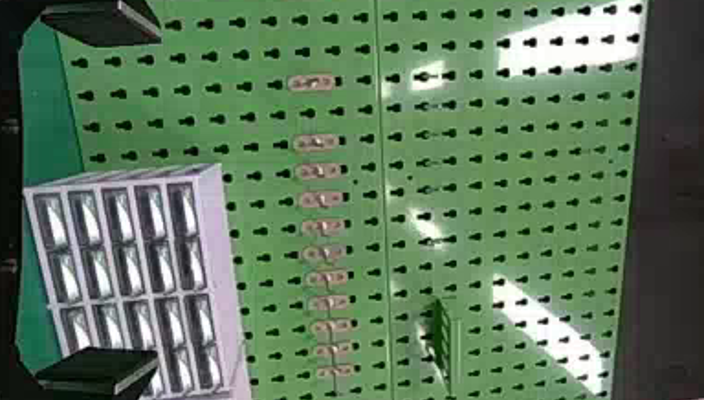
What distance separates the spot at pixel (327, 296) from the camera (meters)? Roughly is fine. 0.74 m.
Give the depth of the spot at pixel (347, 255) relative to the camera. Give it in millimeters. 729 mm.
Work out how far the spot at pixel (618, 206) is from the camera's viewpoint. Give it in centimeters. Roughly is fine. 78 cm.
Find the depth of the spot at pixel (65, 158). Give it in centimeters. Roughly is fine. 60 cm.
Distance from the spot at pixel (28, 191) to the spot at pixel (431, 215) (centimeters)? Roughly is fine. 61 cm.
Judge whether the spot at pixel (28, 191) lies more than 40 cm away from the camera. Yes.
